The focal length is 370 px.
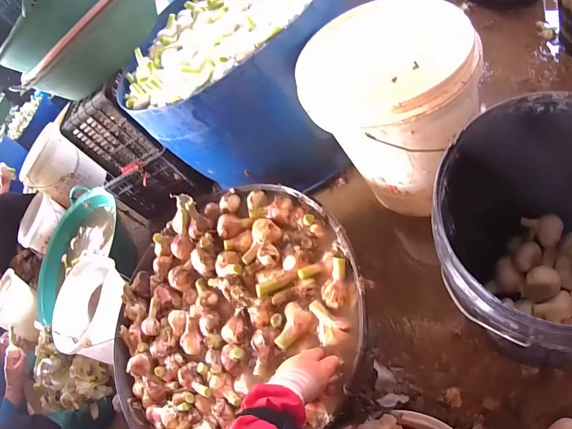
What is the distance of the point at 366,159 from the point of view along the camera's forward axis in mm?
682

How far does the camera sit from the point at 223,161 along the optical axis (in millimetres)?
843

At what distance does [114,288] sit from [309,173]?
0.574 m

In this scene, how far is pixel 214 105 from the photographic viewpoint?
0.686 metres

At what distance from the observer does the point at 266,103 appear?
0.725m

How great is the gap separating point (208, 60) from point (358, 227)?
50.9 centimetres

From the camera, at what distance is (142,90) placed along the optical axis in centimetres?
82.7

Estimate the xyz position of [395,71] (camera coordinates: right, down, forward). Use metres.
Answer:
(0.238, -0.328, 0.777)

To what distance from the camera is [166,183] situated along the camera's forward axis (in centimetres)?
115.5

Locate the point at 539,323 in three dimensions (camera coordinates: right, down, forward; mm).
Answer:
(219, 98, 262)

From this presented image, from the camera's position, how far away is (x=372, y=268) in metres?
0.810

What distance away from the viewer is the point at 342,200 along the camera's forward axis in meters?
0.911

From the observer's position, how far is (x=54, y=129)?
5.081 ft

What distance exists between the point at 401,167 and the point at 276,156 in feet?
1.088

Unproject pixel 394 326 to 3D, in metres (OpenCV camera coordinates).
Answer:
(0.213, 0.226, 0.702)
